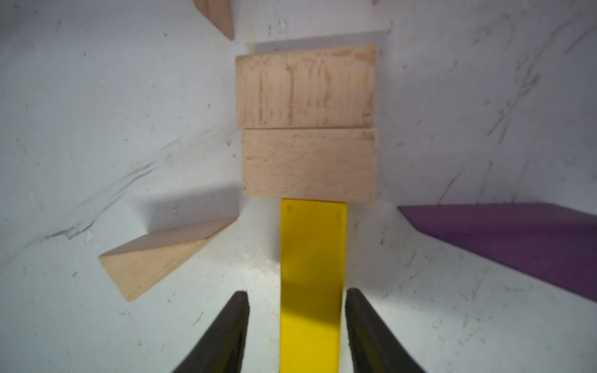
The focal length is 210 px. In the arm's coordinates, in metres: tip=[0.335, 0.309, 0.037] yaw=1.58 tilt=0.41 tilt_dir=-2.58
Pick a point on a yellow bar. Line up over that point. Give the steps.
Yellow bar: pixel (312, 258)
Spot straight below the gripper: (299, 293)
Error right in the image: about 0.006 m
Error up in the image: about 0.018 m
Image right, in the arm's axes = (cos(yaw), sin(yaw)) = (cos(1.58), sin(1.58)) = (-0.009, 1.000)
Image up, in the arm's axes = (-sin(yaw), cos(yaw)) = (-1.000, -0.009)
Move = error right * image right + error up * image up = 0.006 * (-0.009, 1.000) + 0.018 * (-1.000, -0.009) = (-0.018, 0.006) m
Target = tip + move = (0.335, 0.309) + (-0.018, 0.006) = (0.317, 0.315) m
Distance to move = sqrt((-0.018)^2 + 0.006^2) = 0.019 m
Already lined up (within 0.02 m)? 0.019 < 0.02, so yes
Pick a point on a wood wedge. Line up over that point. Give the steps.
Wood wedge: pixel (162, 255)
Spot straight below the gripper: (299, 293)
Error right in the image: about -0.062 m
Error up in the image: about 0.019 m
Image right, in the arm's axes = (cos(yaw), sin(yaw)) = (cos(1.58), sin(1.58)) = (-0.009, 1.000)
Image up, in the arm's axes = (-sin(yaw), cos(yaw)) = (-1.000, -0.009)
Move = error right * image right + error up * image up = -0.062 * (-0.009, 1.000) + 0.019 * (-1.000, -0.009) = (-0.018, -0.062) m
Target = tip + move = (0.335, 0.309) + (-0.018, -0.062) = (0.317, 0.247) m
Distance to move = sqrt((-0.018)^2 + (-0.062)^2) = 0.065 m
Already lined up (within 0.02 m)? 0.065 >= 0.02, so no
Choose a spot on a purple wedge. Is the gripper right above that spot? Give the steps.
Purple wedge: pixel (517, 238)
Spot straight below the gripper: (299, 293)
Error right in the image: about 0.074 m
Error up in the image: about 0.038 m
Image right, in the arm's axes = (cos(yaw), sin(yaw)) = (cos(1.58), sin(1.58)) = (-0.009, 1.000)
Image up, in the arm's axes = (-sin(yaw), cos(yaw)) = (-1.000, -0.009)
Move = error right * image right + error up * image up = 0.074 * (-0.009, 1.000) + 0.038 * (-1.000, -0.009) = (-0.039, 0.074) m
Target = tip + move = (0.335, 0.309) + (-0.039, 0.074) = (0.296, 0.383) m
Distance to move = sqrt((-0.039)^2 + 0.074^2) = 0.084 m
Lined up (within 0.02 m)? 0.084 >= 0.02, so no
